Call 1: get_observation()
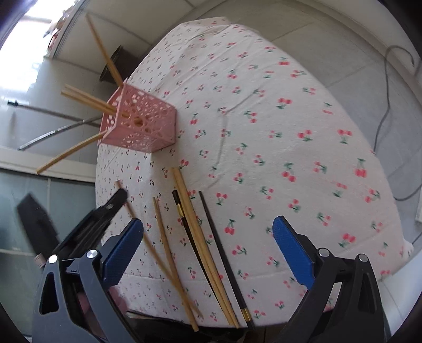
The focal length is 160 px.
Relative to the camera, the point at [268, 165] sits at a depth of 15.7 centimetres.
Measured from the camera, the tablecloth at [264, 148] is 16.2 centimetres away.
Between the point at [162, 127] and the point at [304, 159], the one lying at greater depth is the point at [162, 127].
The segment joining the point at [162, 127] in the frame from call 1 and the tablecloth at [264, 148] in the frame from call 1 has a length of 14.4 centimetres.
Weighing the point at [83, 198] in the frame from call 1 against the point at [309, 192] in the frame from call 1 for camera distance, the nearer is the point at [309, 192] in the frame from call 1.
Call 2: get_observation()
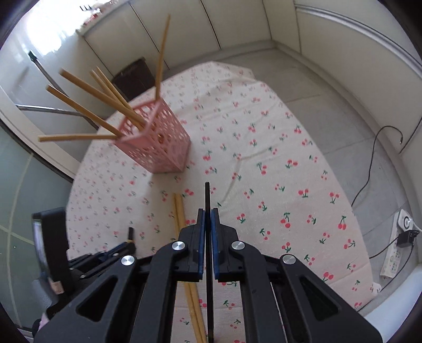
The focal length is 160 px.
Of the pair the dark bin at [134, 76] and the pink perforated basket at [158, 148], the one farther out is the dark bin.
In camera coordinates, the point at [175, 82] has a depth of 42.1 centimetres.
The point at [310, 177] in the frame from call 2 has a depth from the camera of 18.2 centimetres.
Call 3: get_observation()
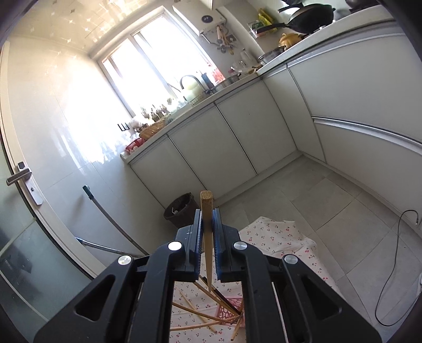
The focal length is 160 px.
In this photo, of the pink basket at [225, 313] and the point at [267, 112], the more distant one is the point at [267, 112].
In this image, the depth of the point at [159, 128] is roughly 120.0 centimetres.
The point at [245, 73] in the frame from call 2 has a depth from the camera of 40.5 centimetres.
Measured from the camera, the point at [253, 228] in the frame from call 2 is 18.0 centimetres away.
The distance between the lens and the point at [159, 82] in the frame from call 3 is 151.8 centimetres.
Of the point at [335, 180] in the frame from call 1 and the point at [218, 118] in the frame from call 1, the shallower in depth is the point at [335, 180] in the frame from call 1.
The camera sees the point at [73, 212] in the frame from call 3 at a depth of 53.5 centimetres.
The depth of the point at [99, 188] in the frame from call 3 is 78.6 centimetres.
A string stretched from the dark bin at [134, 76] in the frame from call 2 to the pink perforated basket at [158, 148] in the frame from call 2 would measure 83.9 centimetres.
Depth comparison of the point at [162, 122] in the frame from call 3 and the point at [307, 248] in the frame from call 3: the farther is the point at [162, 122] in the frame from call 3.
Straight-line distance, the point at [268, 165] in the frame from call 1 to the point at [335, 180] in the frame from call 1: 7.0 centimetres.
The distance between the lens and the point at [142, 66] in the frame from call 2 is 75.2 centimetres.
